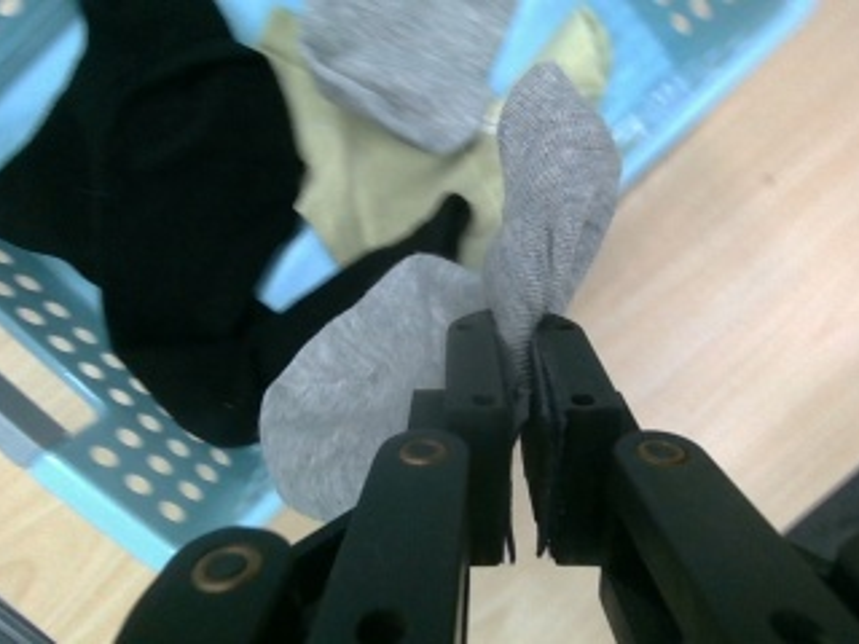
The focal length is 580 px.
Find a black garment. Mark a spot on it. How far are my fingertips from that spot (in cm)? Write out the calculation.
Where the fingertips would meet: at (503, 361), depth ≈ 11.4 cm
Black garment: at (146, 189), depth ≈ 23.3 cm
Forward = object depth - fingertip depth = 23.3 - 11.4 = 11.9 cm
Right of the fingertips ≈ -13.3 cm
Down from the fingertips ≈ -6.1 cm
Straight-line distance = √(forward² + right² + down²) = √(11.9² + (-13.3)² + (-6.1)²) = 18.9 cm
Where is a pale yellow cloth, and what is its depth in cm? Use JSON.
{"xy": [377, 181], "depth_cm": 25.1}
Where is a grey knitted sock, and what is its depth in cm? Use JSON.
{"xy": [401, 55], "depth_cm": 23.3}
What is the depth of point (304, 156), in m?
0.25
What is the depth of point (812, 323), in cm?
29.0
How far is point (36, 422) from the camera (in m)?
0.19
